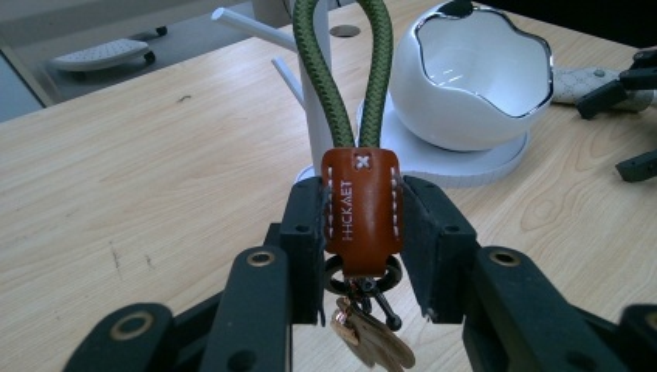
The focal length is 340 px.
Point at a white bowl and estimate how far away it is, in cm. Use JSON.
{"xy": [471, 76], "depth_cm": 33.1}
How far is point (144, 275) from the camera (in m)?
0.24
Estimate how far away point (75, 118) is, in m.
0.39
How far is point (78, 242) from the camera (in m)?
0.27
